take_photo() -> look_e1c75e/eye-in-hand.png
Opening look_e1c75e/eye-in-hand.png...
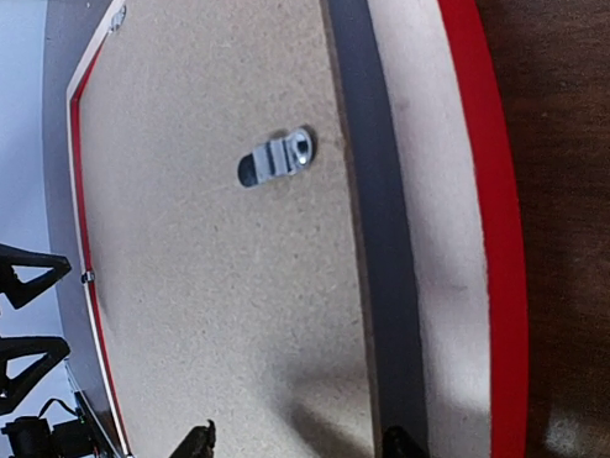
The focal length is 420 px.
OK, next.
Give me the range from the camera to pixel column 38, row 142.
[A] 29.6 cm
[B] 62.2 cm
[B] 62.2 cm
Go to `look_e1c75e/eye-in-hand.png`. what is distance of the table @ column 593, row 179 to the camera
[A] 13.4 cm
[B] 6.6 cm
[B] 6.6 cm
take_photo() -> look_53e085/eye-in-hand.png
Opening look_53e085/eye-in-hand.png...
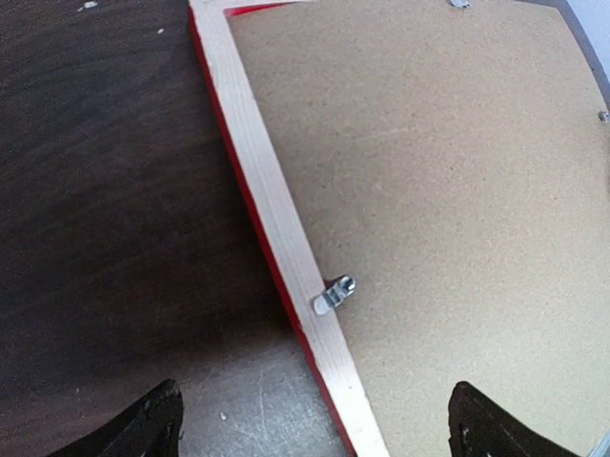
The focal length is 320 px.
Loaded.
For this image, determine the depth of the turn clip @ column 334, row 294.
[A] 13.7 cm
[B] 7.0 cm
[A] 13.7 cm
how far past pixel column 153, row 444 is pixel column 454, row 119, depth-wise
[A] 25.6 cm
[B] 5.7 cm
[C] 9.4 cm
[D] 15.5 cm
[C] 9.4 cm
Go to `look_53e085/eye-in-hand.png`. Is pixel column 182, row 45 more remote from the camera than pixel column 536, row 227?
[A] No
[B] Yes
[A] No
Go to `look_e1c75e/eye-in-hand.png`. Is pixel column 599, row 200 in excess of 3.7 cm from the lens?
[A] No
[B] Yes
[B] Yes
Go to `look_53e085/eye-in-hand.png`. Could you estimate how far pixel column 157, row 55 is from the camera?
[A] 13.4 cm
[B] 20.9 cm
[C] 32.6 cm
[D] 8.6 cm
[A] 13.4 cm
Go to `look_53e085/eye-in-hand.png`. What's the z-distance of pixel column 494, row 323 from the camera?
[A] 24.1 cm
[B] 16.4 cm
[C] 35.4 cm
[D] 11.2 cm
[B] 16.4 cm
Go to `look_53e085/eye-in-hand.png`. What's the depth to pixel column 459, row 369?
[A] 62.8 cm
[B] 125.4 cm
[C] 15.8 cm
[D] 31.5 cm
[C] 15.8 cm
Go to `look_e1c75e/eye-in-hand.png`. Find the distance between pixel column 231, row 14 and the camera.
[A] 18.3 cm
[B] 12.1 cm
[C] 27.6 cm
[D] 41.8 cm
[B] 12.1 cm
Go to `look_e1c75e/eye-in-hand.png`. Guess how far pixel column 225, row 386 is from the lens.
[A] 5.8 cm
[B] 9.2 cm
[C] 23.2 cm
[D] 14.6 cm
[D] 14.6 cm
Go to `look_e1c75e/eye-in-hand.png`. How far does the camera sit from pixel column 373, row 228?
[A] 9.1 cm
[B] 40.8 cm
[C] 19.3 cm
[A] 9.1 cm
